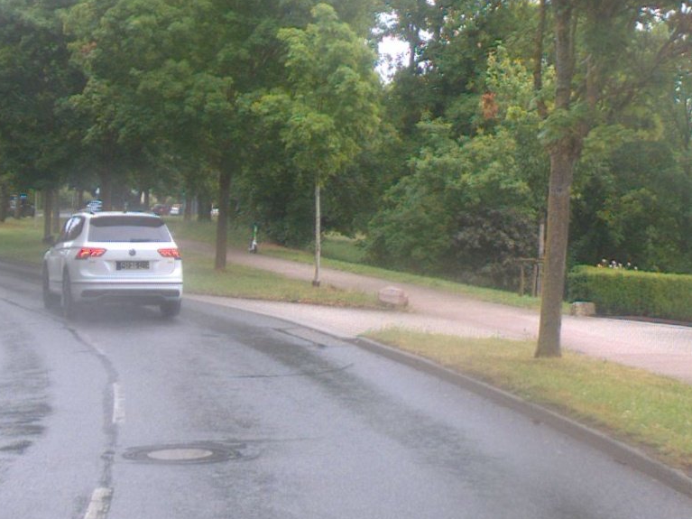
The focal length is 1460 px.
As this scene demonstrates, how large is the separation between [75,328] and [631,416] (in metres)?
13.1

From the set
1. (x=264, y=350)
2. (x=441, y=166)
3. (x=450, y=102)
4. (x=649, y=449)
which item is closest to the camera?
(x=649, y=449)

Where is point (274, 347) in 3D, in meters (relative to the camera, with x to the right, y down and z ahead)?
(-0.87, 1.02, 17.99)

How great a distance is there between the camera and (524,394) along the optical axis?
40.6ft

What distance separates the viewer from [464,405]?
1238 centimetres

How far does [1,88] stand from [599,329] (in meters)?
25.2

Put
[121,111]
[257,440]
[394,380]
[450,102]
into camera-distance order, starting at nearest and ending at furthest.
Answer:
1. [257,440]
2. [394,380]
3. [121,111]
4. [450,102]

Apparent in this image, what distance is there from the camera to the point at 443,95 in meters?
61.3

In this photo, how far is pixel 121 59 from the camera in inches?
1457

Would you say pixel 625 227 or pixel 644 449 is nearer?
pixel 644 449

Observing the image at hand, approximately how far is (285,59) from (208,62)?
6.28 meters

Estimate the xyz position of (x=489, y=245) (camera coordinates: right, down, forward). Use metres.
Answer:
(5.19, -0.51, 52.58)

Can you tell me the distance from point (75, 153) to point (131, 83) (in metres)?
8.73

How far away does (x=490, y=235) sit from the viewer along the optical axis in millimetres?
52218

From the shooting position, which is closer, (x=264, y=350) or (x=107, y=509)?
(x=107, y=509)

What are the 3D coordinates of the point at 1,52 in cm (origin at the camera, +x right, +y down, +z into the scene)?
(-1099, -628, 4677)

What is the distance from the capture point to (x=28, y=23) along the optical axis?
4281 centimetres

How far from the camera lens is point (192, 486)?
8.63 m

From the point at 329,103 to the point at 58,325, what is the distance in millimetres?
16877

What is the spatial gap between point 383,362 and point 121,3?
20.2 metres

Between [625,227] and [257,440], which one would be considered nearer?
[257,440]

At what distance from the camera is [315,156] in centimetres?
3150

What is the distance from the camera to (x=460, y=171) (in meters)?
54.8
